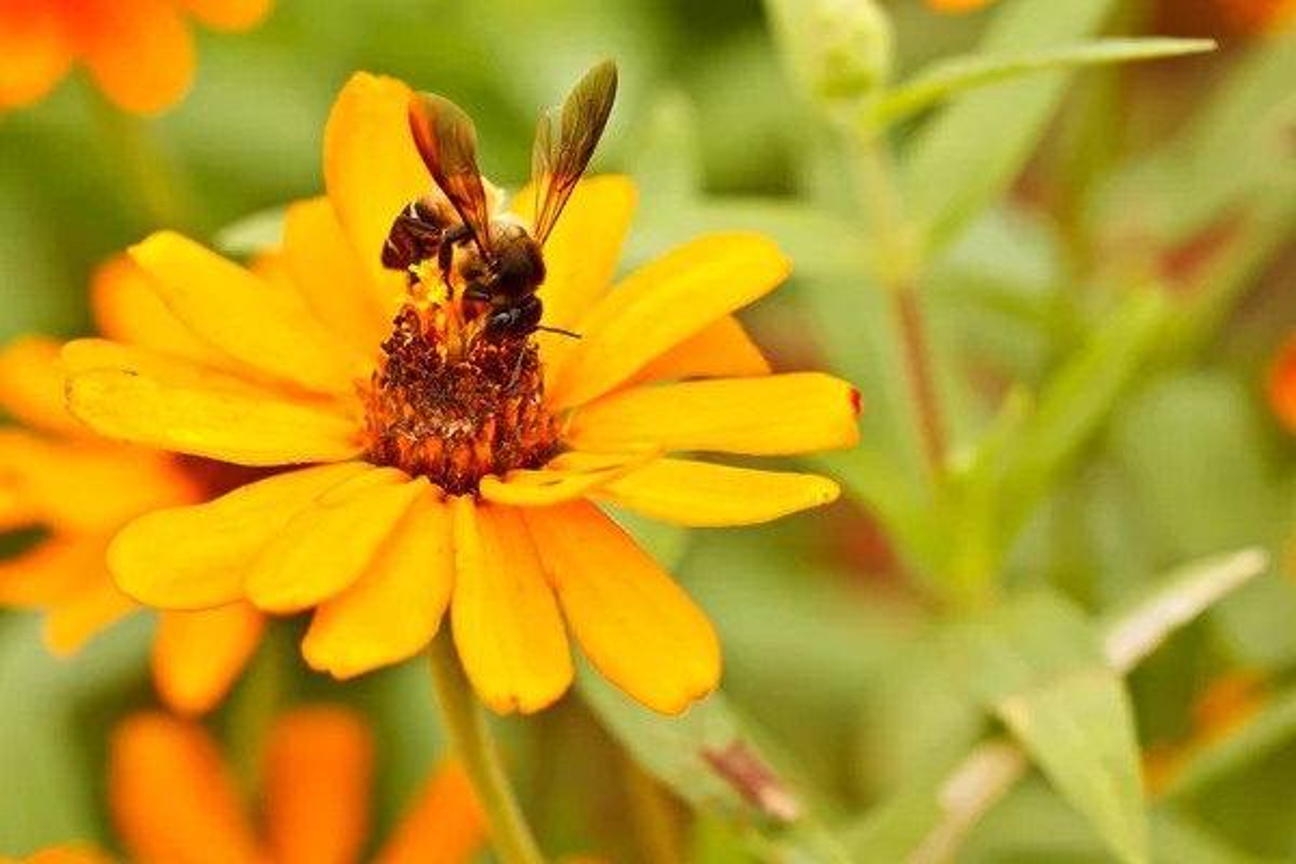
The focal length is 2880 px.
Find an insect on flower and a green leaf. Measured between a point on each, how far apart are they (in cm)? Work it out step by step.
Insect on flower: at (474, 199), depth ≈ 16.6 cm
Green leaf: at (1009, 70), depth ≈ 18.0 cm
Difference across the image ≈ 3.4 cm
Depth difference = 18.0 − 16.6 = 1.4 cm
Total distance = √(difference across the image² + depth difference²) = √(3.4² + 1.4²) = 3.7 cm
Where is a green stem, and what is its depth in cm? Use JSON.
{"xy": [903, 290], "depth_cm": 20.4}
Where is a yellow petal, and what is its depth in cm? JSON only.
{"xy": [208, 422], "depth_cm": 16.2}
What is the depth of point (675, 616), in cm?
15.8
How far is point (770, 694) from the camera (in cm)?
26.6
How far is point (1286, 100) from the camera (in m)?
0.240
